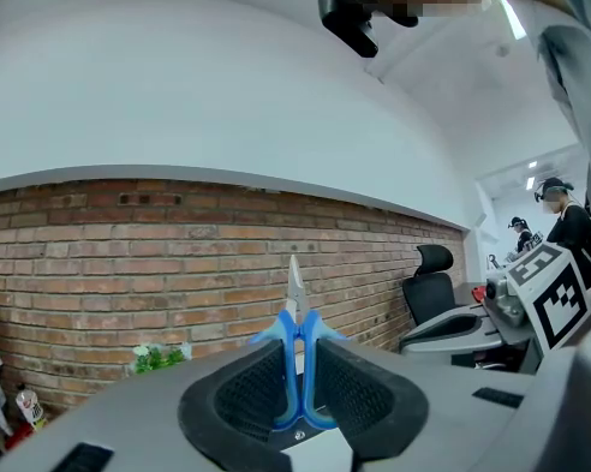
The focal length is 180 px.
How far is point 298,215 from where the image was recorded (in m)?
0.83

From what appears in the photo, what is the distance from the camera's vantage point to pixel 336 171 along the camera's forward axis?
0.80 meters

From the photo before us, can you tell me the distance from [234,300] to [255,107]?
769 millimetres

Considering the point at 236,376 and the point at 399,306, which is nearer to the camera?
the point at 236,376

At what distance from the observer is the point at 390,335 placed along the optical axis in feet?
3.12

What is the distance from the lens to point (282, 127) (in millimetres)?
704

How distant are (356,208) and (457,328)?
926 mm

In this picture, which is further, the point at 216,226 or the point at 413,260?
the point at 413,260

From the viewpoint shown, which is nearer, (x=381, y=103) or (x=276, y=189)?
(x=276, y=189)

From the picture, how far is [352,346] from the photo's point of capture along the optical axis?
0.275ft

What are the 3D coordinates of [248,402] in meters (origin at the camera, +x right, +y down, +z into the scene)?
(-0.024, 0.081, 0.066)

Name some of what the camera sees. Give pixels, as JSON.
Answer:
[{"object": "blue handles", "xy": [298, 369]}]

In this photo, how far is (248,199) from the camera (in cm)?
73.5

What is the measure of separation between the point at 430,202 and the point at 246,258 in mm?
1475

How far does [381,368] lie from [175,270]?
0.67 meters

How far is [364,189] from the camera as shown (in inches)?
34.21

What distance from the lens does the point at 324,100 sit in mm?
888

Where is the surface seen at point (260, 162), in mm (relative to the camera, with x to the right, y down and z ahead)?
(-127, -263, 626)
